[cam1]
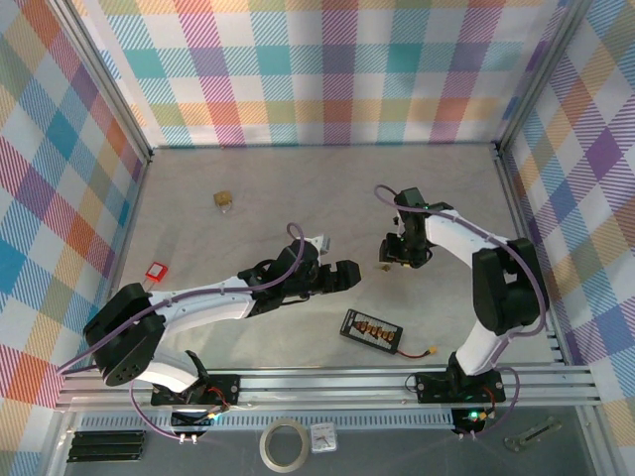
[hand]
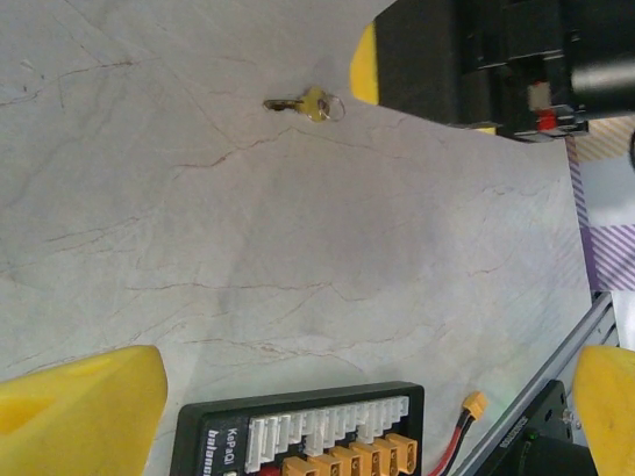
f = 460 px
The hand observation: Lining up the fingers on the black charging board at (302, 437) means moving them 3.0cm to the left and 11.9cm down.
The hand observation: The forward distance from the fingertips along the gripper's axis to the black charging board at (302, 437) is 7.3cm.
